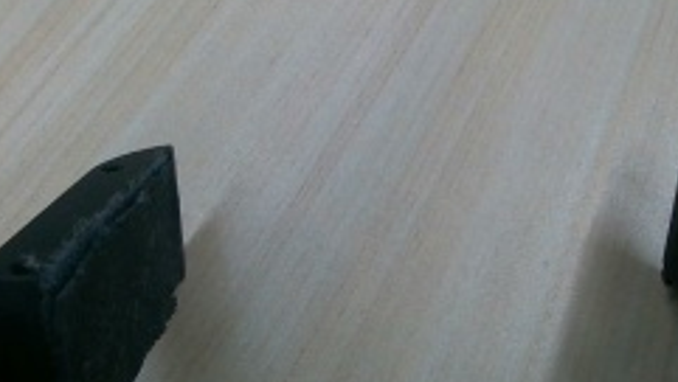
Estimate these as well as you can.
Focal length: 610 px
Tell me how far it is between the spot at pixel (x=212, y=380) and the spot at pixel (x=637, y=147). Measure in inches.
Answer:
3.4
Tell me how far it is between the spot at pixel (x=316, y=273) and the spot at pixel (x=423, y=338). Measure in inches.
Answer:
0.8
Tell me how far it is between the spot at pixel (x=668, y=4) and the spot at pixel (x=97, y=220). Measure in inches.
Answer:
4.7
